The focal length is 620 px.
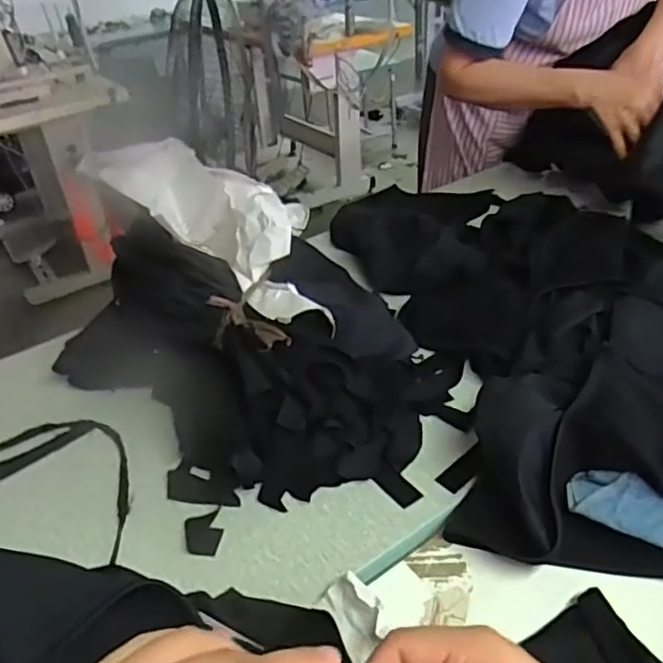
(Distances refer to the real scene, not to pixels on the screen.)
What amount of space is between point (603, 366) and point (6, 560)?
55.8 centimetres

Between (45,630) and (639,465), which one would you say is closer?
(45,630)

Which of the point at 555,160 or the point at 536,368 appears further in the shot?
the point at 555,160

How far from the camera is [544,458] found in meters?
0.61

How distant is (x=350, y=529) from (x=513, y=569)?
0.16 meters

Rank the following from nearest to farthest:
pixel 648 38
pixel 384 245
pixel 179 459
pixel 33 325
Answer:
1. pixel 179 459
2. pixel 384 245
3. pixel 648 38
4. pixel 33 325

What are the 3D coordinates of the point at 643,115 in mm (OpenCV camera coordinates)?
(496, -342, 992)

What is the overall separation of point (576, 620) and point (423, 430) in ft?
0.89

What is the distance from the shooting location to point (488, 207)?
122.2cm

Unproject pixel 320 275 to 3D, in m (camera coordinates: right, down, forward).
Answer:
(-0.012, -0.066, 0.741)

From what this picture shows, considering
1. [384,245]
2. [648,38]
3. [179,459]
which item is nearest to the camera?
[179,459]

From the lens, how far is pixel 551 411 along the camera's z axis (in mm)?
618

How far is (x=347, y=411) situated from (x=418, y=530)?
0.15 m

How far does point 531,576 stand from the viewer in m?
0.56

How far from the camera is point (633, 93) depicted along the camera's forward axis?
0.99 meters

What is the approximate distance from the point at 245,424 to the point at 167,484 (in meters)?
0.11

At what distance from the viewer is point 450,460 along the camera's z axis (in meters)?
0.70

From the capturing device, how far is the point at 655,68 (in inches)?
45.59

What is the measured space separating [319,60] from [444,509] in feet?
8.09

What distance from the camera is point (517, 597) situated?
54.6cm

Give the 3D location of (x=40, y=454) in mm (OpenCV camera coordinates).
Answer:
(-353, 149, 759)

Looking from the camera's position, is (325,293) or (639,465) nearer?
(639,465)

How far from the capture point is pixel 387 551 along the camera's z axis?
60.2 centimetres
